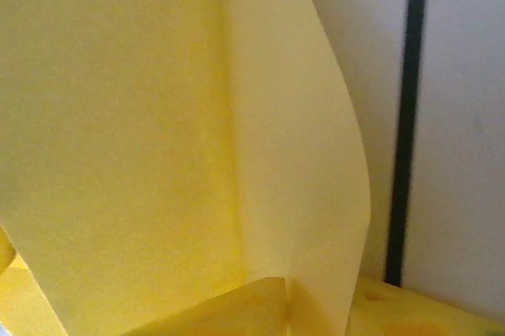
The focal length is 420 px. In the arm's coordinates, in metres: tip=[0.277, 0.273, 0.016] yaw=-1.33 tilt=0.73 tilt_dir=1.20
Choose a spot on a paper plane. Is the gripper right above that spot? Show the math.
Paper plane: pixel (113, 77)
Spot straight below the gripper: (311, 298)
Error right in the picture: about -0.037 m
Error up in the picture: about 0.050 m
Picture right, in the arm's axes = (cos(yaw), sin(yaw)) = (cos(-1.33), sin(-1.33)) = (0.238, -0.971)
Picture up, in the arm's axes = (-sin(yaw), cos(yaw)) = (0.971, 0.238)
Move = error right * picture right + error up * picture up = -0.037 * (0.238, -0.971) + 0.050 * (0.971, 0.238) = (0.040, 0.048) m
Goal = tip + move = (0.277, 0.273) + (0.040, 0.048) = (0.317, 0.321) m
Length of the move = sqrt(0.040^2 + 0.048^2) = 0.062 m
Lined up (within 0.02 m)? 0.062 >= 0.02, so no
